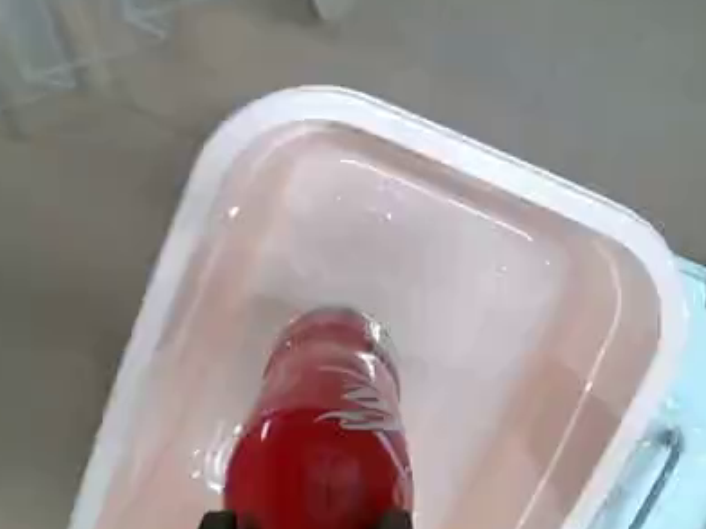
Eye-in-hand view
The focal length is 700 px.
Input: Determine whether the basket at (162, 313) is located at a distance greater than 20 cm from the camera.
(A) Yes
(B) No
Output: A
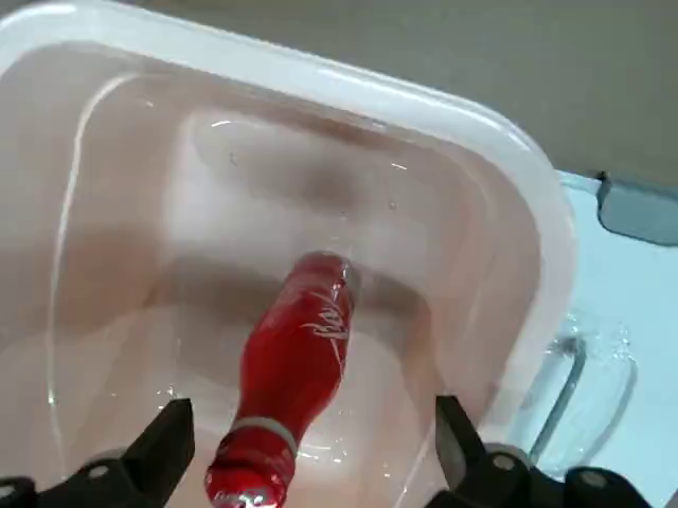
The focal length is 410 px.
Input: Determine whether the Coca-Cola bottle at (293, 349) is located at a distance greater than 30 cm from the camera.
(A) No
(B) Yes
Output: A
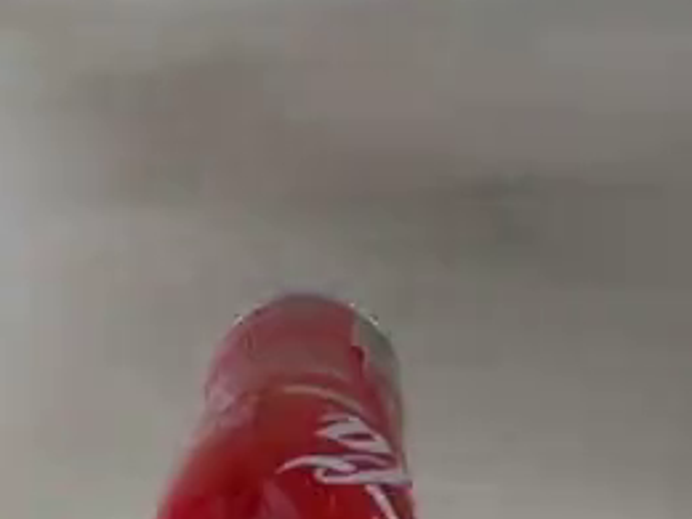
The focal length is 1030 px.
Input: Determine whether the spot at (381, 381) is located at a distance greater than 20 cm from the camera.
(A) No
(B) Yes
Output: B
